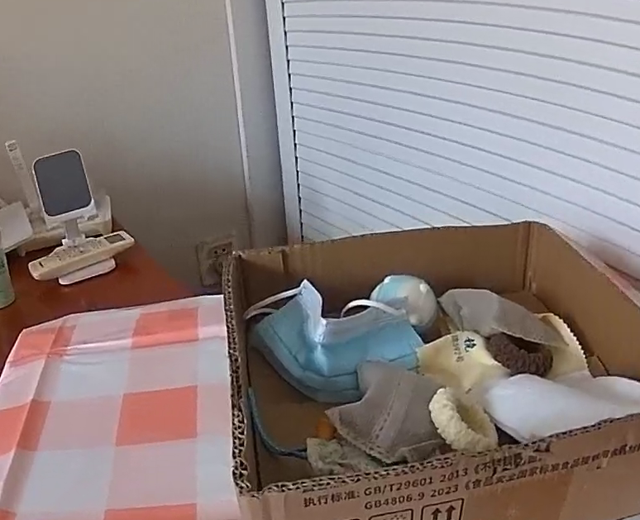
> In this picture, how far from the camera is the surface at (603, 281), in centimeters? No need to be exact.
about 39 cm
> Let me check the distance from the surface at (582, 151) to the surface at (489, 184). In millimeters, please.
about 150 mm
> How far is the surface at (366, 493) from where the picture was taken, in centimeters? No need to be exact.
about 24 cm
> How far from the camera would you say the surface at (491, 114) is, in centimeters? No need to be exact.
about 69 cm
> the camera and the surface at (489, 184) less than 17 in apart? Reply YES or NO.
NO
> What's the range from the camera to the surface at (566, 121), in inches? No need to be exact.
about 24 in
